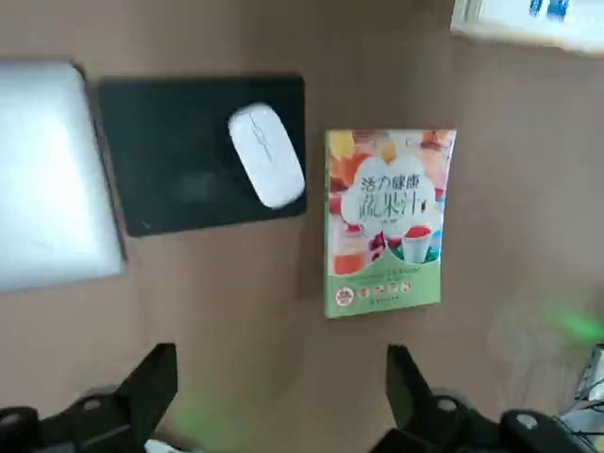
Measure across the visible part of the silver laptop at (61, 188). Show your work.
Real size ≈ 21.8 cm
Endpoints: (61, 62), (61, 282)
Apparent size = 282 - 62 = 220 px
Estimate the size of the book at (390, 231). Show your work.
Real size ≈ 24.1 cm
Endpoints: (390, 130), (390, 309)
Apparent size = 309 - 130 = 179 px
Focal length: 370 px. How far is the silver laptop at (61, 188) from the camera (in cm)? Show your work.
Depth = focal length · real size / apparent size = 370 · 21.8 / 220 = 36.7 cm
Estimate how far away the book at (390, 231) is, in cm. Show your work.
Depth = focal length · real size / apparent size = 370 · 24.1 / 179 = 49.8 cm
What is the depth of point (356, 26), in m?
0.395
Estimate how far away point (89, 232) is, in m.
0.378
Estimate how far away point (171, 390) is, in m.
0.136
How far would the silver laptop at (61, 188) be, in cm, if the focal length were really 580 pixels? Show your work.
Depth = focal length · real size / apparent size = 580 · 21.8 / 220 = 57.5 cm
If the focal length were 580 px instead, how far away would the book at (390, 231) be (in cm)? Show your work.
Depth = focal length · real size / apparent size = 580 · 24.1 / 179 = 78.1 cm
